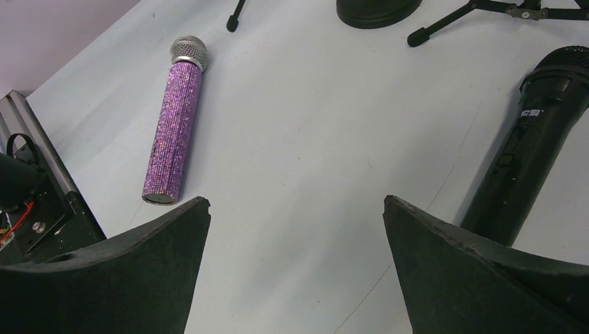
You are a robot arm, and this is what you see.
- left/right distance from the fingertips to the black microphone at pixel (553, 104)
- 19.1 centimetres to the right
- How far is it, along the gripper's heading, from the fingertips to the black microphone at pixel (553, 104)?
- 9.5 centimetres
